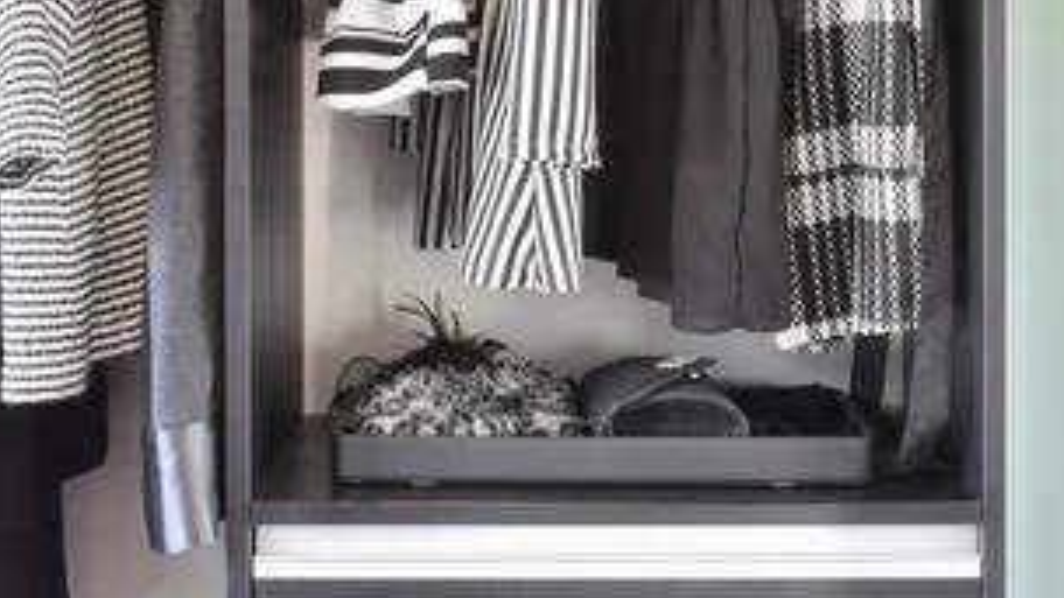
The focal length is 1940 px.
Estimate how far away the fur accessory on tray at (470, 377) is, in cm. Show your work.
Endpoints: (328, 409), (579, 413)
Real size ≈ 22.0 cm
Size in pixels = √((579 - 328)² + (413 - 409)²) = 251 px
Distance from the camera = focal length × real size / size in pixels = 1940 × 22.0 / 251 = 170.0 cm
